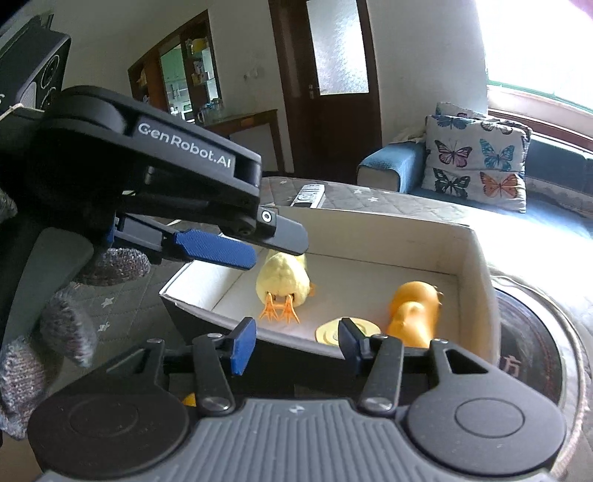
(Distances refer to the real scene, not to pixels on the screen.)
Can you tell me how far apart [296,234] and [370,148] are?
216.1 cm

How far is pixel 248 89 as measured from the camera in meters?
2.244

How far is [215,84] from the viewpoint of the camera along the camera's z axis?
2407 millimetres

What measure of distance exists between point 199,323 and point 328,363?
4.30 inches

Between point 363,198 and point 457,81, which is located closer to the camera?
point 363,198

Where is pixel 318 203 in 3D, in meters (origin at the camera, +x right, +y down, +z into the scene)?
(0.043, -0.100, 0.518)

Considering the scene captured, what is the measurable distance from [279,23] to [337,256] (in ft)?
7.826

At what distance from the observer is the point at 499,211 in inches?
41.42

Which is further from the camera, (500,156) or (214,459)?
(500,156)

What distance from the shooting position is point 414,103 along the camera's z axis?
1.521 m

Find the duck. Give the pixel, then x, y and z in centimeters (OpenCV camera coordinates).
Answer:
(414, 311), at (9.5, 4.4, 20.3)

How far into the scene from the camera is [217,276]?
0.305 m

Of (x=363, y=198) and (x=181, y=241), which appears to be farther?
(x=363, y=198)

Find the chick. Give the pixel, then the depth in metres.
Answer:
(283,278), 0.251 metres

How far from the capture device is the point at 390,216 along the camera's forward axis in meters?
0.295

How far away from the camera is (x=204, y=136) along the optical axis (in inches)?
3.12

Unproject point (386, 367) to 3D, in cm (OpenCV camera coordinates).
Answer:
(2.7, 3.2, 7.3)

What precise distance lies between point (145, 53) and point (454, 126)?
410.7 centimetres

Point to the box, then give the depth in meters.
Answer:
[474,281], 0.223 meters

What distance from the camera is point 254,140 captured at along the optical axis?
8.295 feet

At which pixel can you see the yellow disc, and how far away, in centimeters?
[328,332], 22.6 centimeters
